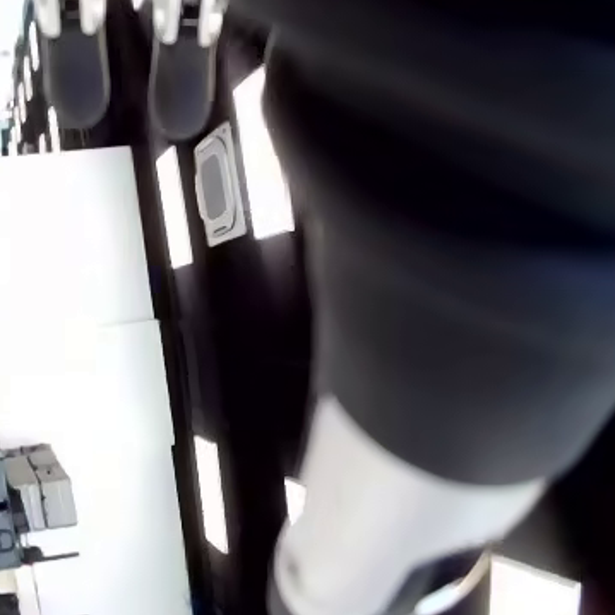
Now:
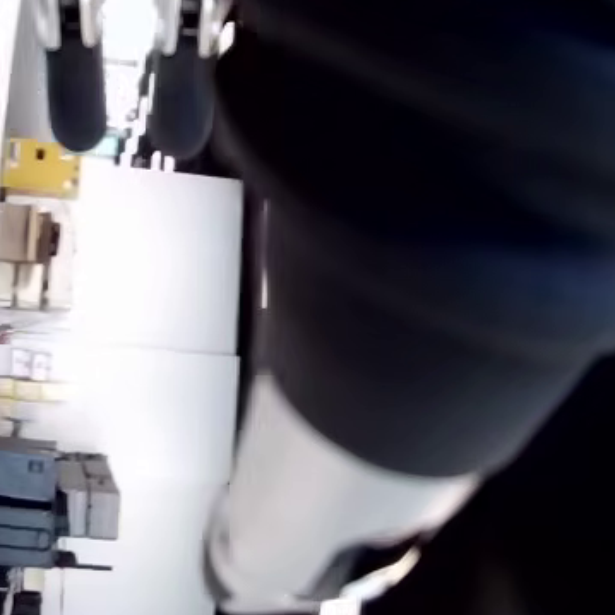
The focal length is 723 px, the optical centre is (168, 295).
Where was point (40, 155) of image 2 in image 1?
out of view
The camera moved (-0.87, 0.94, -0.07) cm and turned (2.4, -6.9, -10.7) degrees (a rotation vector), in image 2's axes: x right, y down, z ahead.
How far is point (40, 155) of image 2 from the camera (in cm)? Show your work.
Match in image 1: out of view, so can't triangulate
Depth by eye ~ 603.6 cm
